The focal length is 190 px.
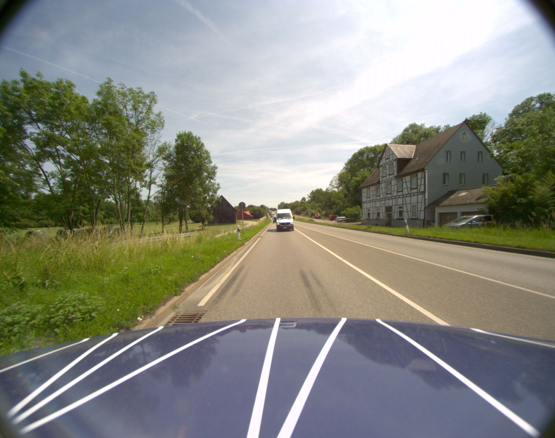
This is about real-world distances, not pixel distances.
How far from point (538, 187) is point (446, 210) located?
7556 millimetres

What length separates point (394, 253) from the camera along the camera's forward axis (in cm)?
820

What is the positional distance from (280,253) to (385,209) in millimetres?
31799

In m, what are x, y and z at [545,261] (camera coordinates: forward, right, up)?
(6.14, 8.41, -1.27)

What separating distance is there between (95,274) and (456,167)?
36722 mm

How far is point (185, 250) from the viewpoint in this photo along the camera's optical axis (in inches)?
343

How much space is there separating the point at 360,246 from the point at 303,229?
547 inches

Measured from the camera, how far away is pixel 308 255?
8518 millimetres

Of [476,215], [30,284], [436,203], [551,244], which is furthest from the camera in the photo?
[436,203]

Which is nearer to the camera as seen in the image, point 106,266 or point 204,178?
point 106,266

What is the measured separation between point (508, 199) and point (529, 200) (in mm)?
1294

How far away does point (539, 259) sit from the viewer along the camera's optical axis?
20.9 feet

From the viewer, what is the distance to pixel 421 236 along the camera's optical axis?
38.8 ft

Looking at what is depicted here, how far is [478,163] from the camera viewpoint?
2663 cm

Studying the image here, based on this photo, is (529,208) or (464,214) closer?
(529,208)

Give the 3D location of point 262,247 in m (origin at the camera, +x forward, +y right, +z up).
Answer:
(11.48, -0.97, -1.54)

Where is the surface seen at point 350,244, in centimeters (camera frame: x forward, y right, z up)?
(1107, 410, -131)

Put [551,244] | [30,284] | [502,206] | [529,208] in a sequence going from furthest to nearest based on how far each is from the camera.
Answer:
[502,206] → [529,208] → [551,244] → [30,284]

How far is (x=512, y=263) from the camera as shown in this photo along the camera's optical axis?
616 cm

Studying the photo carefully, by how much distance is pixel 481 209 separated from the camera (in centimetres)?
1929

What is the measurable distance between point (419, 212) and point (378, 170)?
16480mm

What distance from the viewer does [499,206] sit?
1819cm

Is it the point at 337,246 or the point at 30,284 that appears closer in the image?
the point at 30,284
